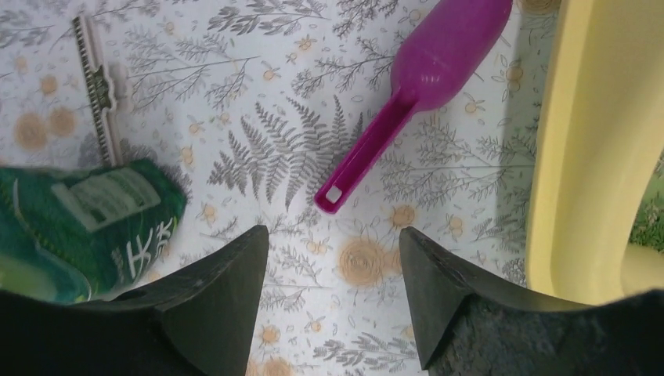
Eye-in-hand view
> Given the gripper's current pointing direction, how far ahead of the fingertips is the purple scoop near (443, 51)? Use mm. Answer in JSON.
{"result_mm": 146}
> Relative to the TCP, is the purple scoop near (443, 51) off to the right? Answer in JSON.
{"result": true}
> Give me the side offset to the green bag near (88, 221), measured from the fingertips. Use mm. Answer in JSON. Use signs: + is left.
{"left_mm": 174}
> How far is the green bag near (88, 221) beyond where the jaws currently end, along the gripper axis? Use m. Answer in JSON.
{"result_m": 0.054}
